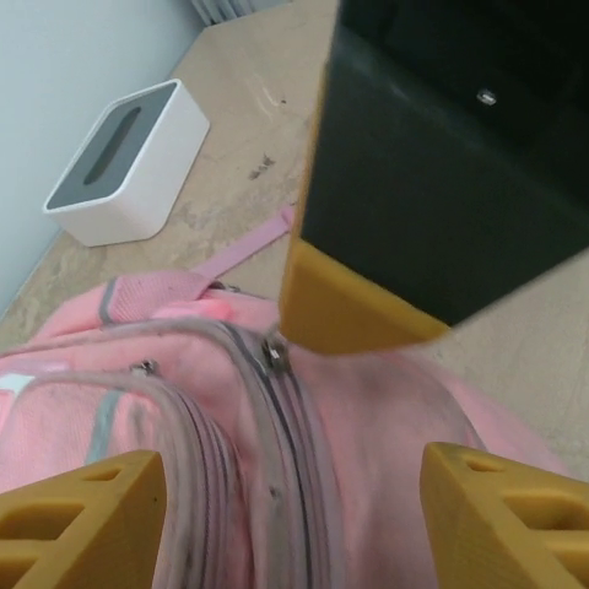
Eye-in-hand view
(1) Tell me which way, left or right, the TCP should go for the white box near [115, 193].
Solution: Left.
(2) Should the jaws be shifted right to match up with the pink fabric strip? Write 1 for yes and 0 for no.
Solution: 0
(3) So how far away from us is the white box in this picture? No need to be exact.
Solution: Approximately 442 mm.
